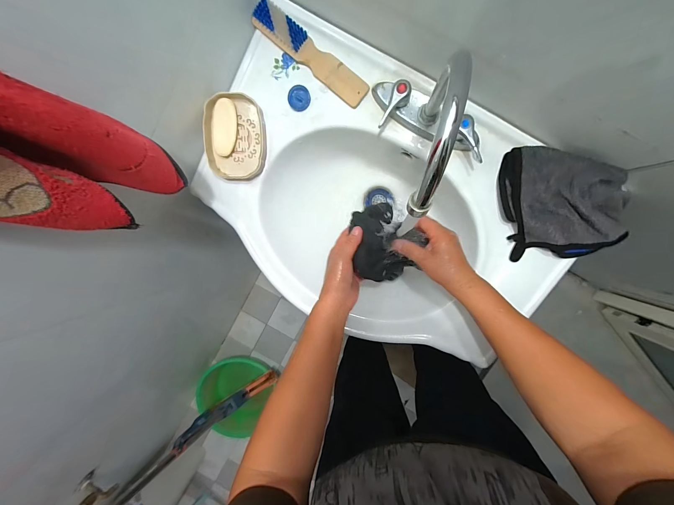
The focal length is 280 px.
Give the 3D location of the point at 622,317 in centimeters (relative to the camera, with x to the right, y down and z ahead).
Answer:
(107.0, 24.5, 106.5)

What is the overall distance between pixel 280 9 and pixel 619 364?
1.588 meters

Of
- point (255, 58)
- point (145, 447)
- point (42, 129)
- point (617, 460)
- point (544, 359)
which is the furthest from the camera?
point (145, 447)

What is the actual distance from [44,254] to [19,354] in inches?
8.21

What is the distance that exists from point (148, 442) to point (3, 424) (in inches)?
26.95

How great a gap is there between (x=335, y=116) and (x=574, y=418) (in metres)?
0.494

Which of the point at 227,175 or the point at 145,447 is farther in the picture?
the point at 145,447

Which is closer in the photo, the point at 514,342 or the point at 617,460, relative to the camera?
the point at 617,460

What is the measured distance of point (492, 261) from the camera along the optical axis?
466mm

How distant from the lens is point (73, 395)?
75.1 centimetres

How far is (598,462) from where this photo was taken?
0.266 meters

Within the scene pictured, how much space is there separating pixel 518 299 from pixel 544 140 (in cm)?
24.7

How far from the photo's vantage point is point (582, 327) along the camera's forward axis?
3.702ft

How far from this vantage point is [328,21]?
444 mm

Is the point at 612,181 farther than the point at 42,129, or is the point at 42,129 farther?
the point at 612,181

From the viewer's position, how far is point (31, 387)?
0.627 metres

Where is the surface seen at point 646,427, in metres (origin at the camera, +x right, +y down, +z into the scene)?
(0.274, 0.155, 0.252)

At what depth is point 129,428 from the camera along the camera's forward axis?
1000mm

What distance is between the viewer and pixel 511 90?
0.415 meters

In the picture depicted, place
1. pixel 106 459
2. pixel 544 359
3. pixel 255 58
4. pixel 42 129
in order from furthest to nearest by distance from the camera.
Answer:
pixel 106 459 → pixel 255 58 → pixel 544 359 → pixel 42 129

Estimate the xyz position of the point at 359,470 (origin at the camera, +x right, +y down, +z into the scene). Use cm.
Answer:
(2.2, 21.4, 27.9)

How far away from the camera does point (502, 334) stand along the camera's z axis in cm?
35.0

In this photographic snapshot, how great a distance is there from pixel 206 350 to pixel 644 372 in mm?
1790
